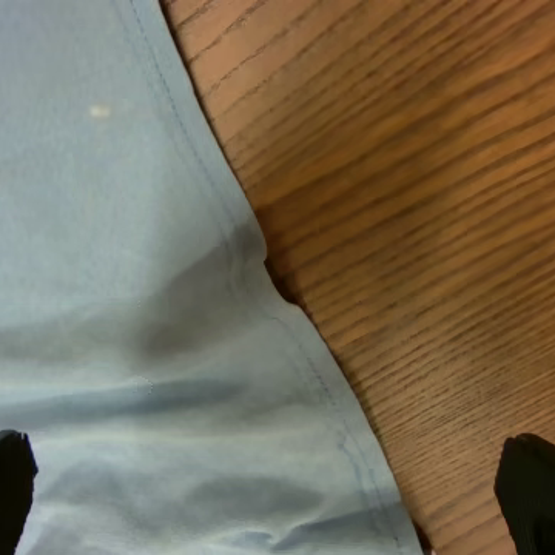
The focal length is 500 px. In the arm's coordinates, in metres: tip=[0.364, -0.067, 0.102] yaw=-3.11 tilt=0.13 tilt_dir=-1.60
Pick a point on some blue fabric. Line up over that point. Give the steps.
Blue fabric: at (25, 290)
Spot straight below the gripper: (265, 280)
Gap right in the image ≈ -0.098 m
Gap up in the image ≈ -0.006 m
Image right, in the arm's axes = (cos(yaw), sin(yaw)) = (cos(-3.11), sin(-3.11)) = (-1.000, -0.032)
Image up, in the arm's axes = (-sin(yaw), cos(yaw)) = (0.032, -1.000)
Move = gap right × image right + gap up × image up = -0.098 × (-1.000, -0.032) + (-0.006) × (0.032, -1.000) = (0.098, 0.009) m
New position = tip + move = (0.364, -0.067) + (0.098, 0.009) = (0.462, -0.058) m
Distance to move = √(0.098² + 0.009²) = 0.098 m
Already lined up (within 0.02 m)? 0.098 ≥ 0.02, so no
